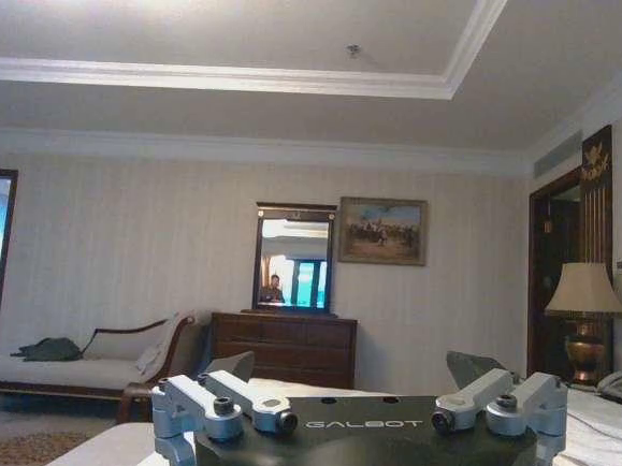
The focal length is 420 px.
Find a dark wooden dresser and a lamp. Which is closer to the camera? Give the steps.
Dark wooden dresser: pixel (303, 349), depth ≈ 325.4 cm
Lamp: pixel (586, 300), depth ≈ 236.7 cm
Comparison: 236.7 < 325.4
Closer: lamp
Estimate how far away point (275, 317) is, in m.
3.279
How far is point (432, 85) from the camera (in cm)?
292.3
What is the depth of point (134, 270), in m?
3.805
